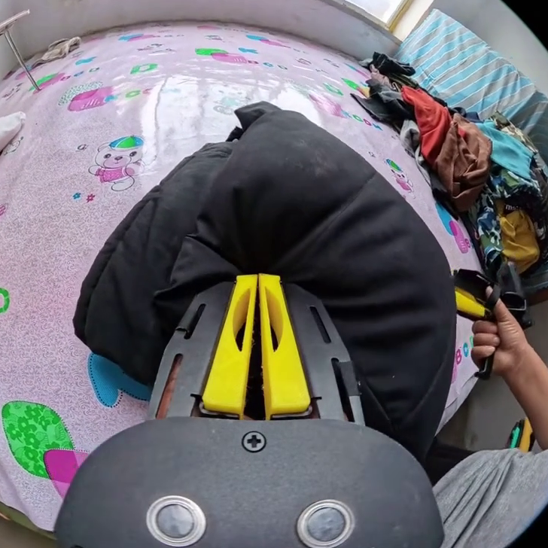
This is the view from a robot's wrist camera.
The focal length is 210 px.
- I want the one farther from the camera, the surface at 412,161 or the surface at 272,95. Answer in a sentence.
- Given the surface at 412,161 and the surface at 272,95, the farther one from the lens is the surface at 412,161.
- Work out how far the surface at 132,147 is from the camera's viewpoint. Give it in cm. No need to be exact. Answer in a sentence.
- The depth at the surface at 132,147 is 28 cm.
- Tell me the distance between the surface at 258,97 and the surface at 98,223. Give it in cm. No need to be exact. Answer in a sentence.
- The direct distance between the surface at 258,97 and the surface at 98,223 works out to 50 cm.
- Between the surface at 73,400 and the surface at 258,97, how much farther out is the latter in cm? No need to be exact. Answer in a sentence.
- Along the optical axis, the surface at 258,97 is offset behind the surface at 73,400 by 29 cm.
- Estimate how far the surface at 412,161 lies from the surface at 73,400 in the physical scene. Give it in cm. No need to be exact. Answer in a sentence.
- Measured point to point, the surface at 73,400 and the surface at 412,161 are 106 cm apart.
